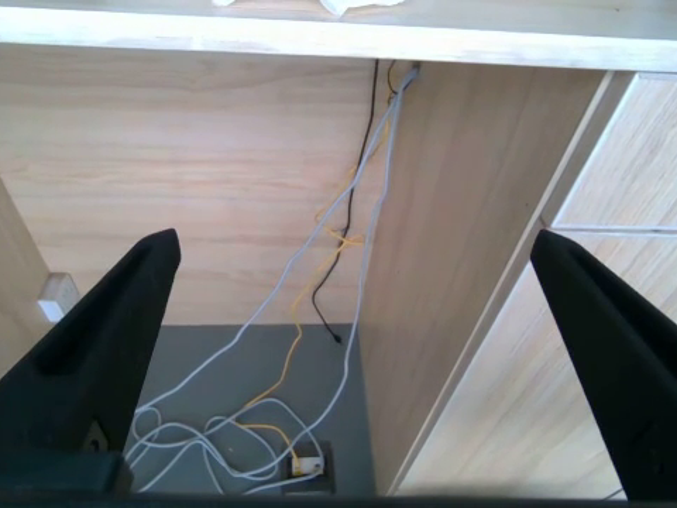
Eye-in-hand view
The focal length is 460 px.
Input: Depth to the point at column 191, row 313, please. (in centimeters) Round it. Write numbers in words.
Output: One hundred twenty-five centimetres
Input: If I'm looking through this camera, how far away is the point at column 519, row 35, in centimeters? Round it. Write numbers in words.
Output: Twenty-five centimetres
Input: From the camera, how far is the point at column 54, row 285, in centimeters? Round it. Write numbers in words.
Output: One hundred six centimetres
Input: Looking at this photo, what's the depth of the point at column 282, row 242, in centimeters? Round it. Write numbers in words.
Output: One hundred eight centimetres
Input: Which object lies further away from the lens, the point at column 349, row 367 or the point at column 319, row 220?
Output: The point at column 349, row 367
